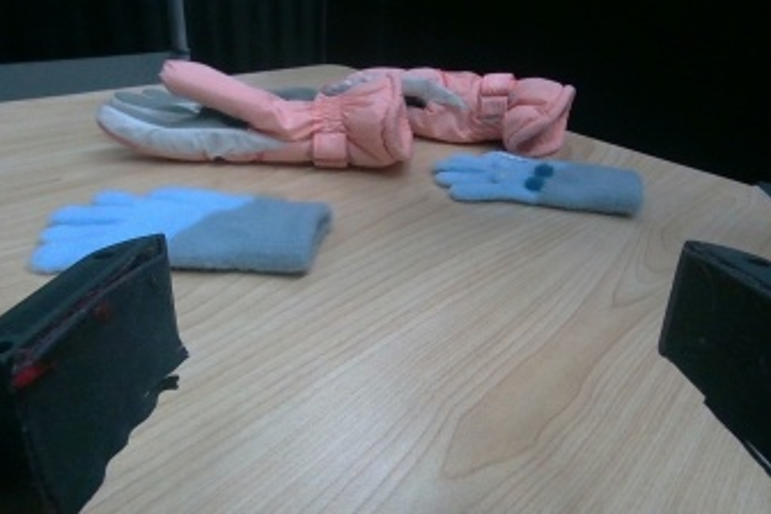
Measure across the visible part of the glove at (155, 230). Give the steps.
Real size ≈ 13.9 cm
Endpoints: (44, 230), (326, 230)
Size in the image = 326 − 44 = 282 px
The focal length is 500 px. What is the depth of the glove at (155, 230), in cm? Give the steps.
Depth = focal length × real size / size in the image = 500 × 13.9 / 282 = 24.6 cm
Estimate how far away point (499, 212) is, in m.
0.30
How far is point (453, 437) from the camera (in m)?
0.16
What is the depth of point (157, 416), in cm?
15.7
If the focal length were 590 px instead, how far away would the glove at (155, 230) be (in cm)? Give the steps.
Depth = focal length × real size / size in the image = 590 × 13.9 / 282 = 29.1 cm
